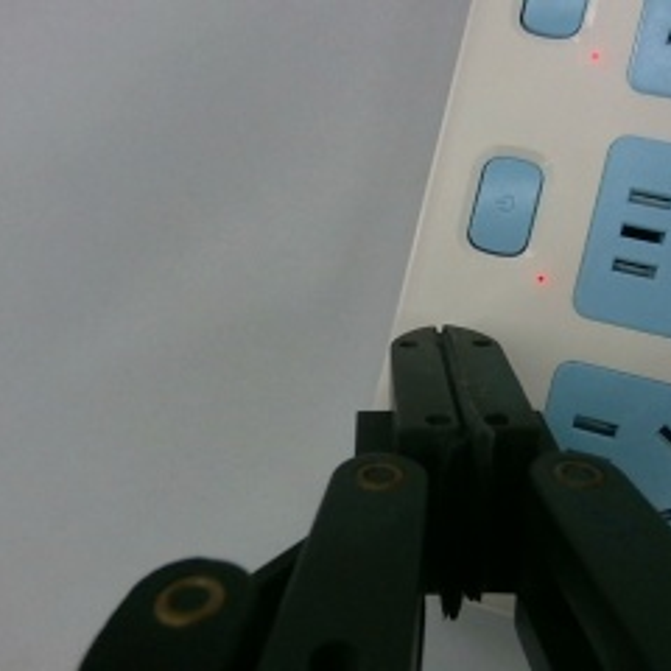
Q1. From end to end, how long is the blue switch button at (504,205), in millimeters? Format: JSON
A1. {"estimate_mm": 18}

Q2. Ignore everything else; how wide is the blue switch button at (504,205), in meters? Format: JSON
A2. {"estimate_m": 0.010}

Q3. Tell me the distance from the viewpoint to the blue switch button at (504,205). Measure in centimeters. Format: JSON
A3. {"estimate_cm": 11.5}

